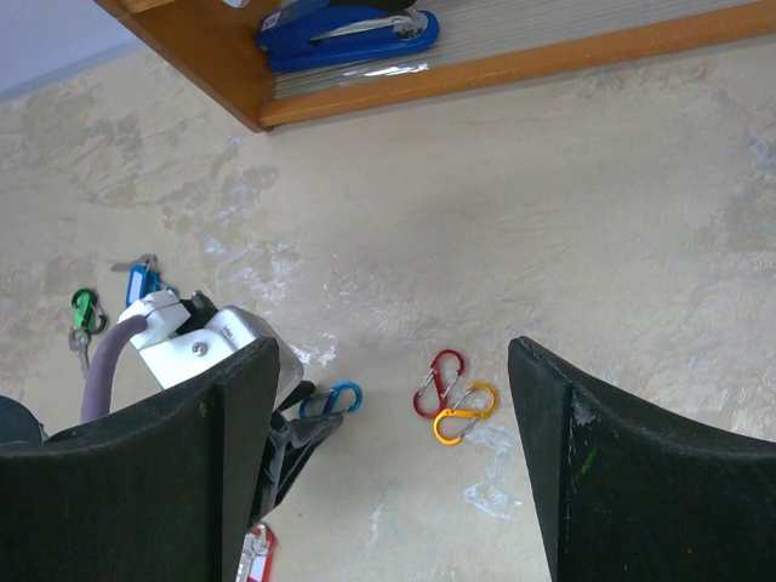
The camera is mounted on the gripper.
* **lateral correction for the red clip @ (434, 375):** Right by 28 millimeters.
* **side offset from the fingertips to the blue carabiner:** Left by 46 millimeters.
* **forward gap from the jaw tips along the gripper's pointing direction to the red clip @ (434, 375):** 86 millimeters.
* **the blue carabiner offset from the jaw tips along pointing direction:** 85 millimeters.
